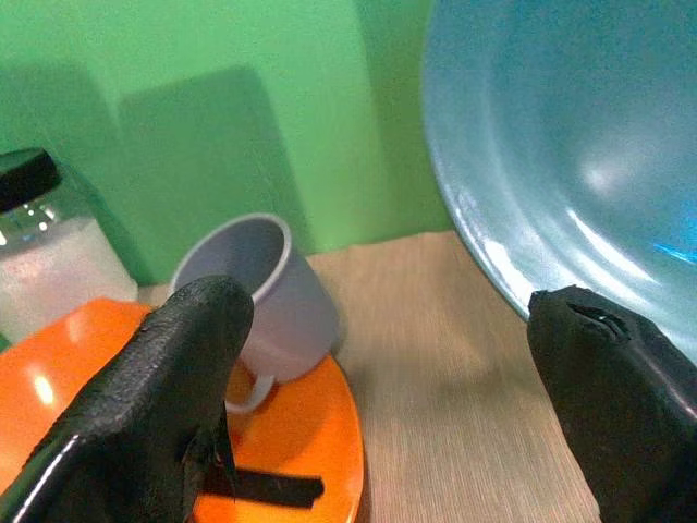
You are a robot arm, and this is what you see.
Operator: Is it the spot at [619, 199] or the spot at [194, 255] that's farther from the camera?
Robot: Looks like the spot at [194, 255].
Operator: Please report the distance between the lens and the spot at [291, 403].
Robot: That's 260 millimeters.
Operator: How far back from the spot at [260, 365] is the spot at [113, 59] along the optical axis?
Robot: Close to 74 millimeters.
Operator: Guess how far the spot at [498, 502] is from the lens.
Robot: Close to 197 millimeters.
Operator: What is the distance between the camera and the spot at [295, 25]?
Robot: The spot at [295, 25] sits about 306 millimeters away.
